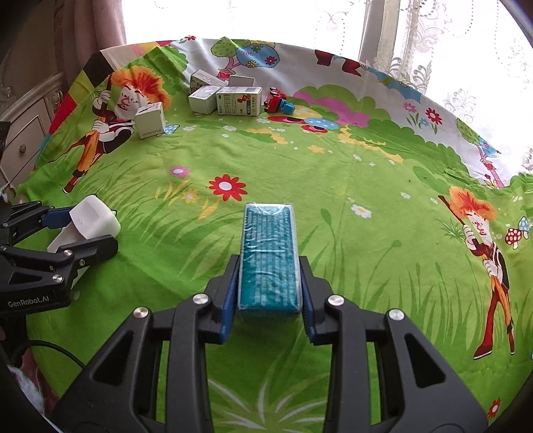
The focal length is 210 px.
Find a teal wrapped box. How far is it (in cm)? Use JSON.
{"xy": [267, 253], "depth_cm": 10.3}
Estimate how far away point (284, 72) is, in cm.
35.7
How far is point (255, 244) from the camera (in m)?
0.107
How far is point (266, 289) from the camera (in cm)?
8.9
